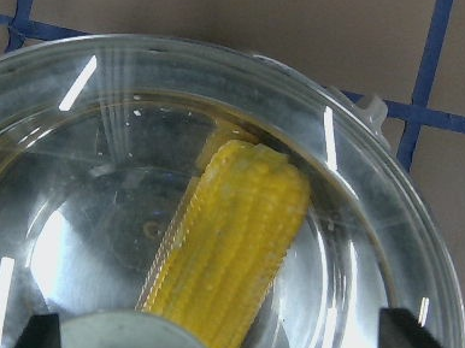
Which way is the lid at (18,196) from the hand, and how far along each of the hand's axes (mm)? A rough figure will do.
That's 94 mm left, 8 mm up and 129 mm forward.

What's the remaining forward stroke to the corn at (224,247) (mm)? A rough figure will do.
93 mm in the pointing direction.

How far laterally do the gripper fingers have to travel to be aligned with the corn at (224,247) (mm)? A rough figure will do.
10 mm right, roughly.

